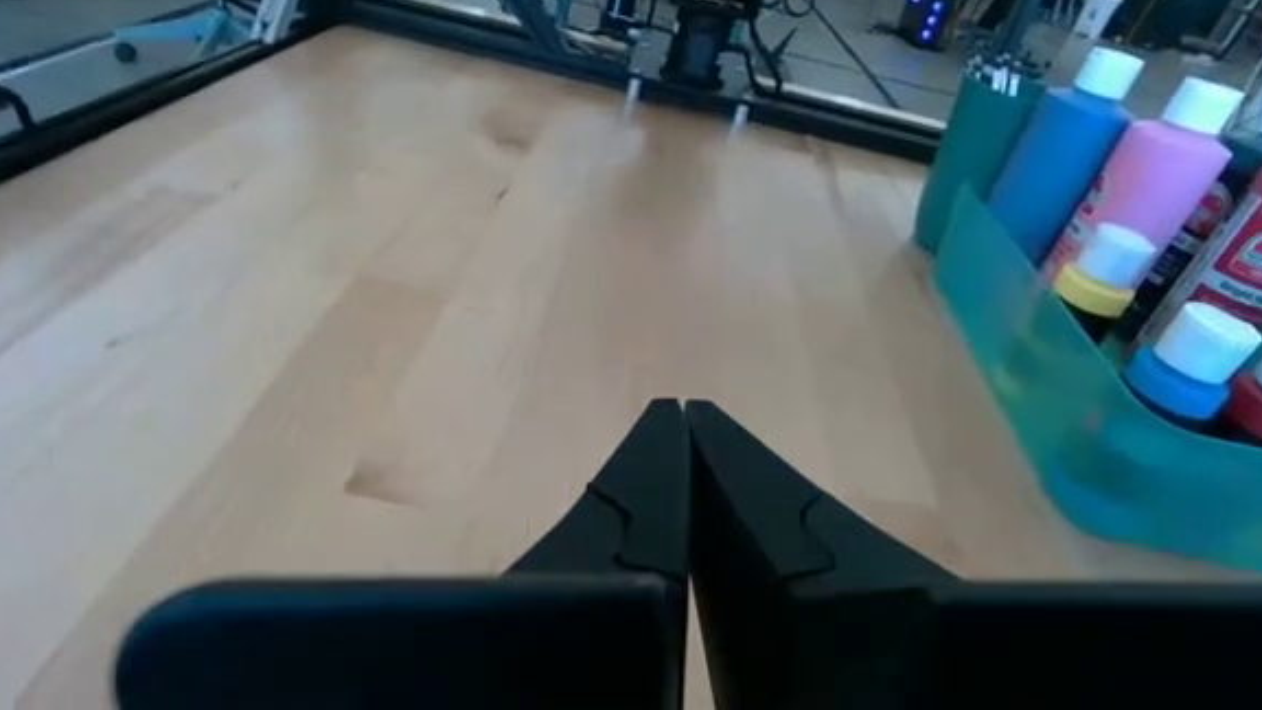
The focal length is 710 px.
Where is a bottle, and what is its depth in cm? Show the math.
Position in the image: (1079, 119)
Edge pixels: (1027, 124), (1098, 168)
Span in the image = √((1098 - 1027)² + (168 - 124)²) = 84 px
Real span ≈ 4.6 cm
Distance = focal length · real span / span in the image = 710 · 4.6 / 84 = 38.9 cm
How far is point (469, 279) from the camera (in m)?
0.370
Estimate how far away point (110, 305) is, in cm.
29.7
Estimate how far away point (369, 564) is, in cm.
22.5
